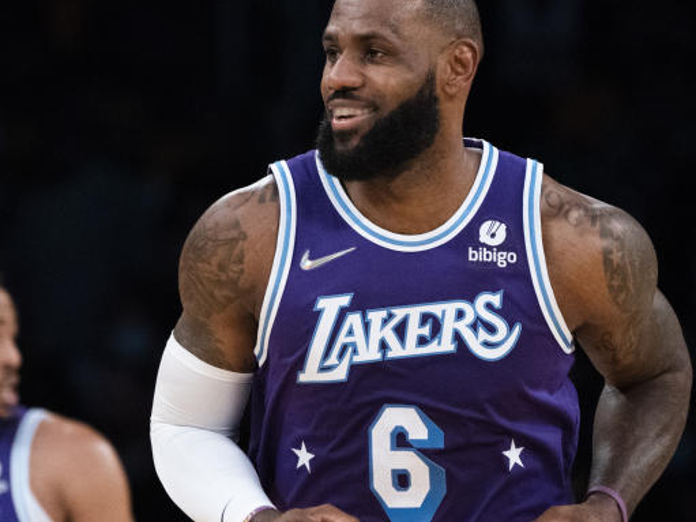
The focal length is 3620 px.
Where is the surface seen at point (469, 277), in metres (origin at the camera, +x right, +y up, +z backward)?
(0.23, -0.03, -6.95)

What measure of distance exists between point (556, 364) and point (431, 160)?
0.48m

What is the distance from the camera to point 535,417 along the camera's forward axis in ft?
23.2

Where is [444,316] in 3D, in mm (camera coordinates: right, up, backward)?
(183, -106, -6874)

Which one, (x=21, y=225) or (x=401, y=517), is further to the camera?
(x=21, y=225)

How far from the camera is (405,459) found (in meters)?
6.85

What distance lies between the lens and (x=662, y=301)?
755cm

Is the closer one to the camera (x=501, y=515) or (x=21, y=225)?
(x=501, y=515)

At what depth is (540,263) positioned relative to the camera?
6.98 meters

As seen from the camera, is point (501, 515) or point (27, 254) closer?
point (501, 515)

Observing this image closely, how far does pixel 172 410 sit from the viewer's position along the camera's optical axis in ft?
24.4

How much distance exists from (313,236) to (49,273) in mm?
10174

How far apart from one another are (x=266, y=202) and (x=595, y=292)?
69cm

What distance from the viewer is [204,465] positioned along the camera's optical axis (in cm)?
720

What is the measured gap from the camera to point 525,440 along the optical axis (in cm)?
699

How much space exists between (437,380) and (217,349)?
60 centimetres

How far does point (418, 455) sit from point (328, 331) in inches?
11.5

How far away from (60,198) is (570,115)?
2473 millimetres

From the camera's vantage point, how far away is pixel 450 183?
284 inches

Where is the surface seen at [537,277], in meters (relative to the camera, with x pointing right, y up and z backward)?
(0.36, -0.03, -6.97)

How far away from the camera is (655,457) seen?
7.33m
